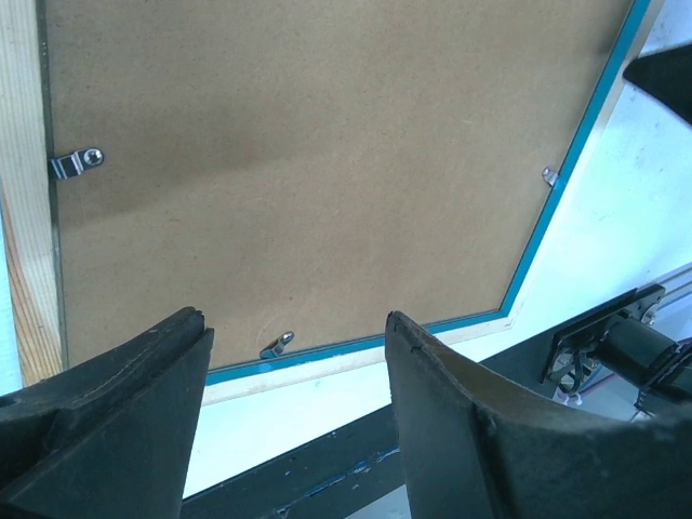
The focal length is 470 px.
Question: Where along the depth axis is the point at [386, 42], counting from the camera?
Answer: around 212 millimeters

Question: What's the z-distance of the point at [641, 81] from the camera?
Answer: around 267 millimeters

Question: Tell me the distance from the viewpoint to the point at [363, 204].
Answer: around 250 millimeters

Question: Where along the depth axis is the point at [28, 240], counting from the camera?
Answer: around 159 millimeters

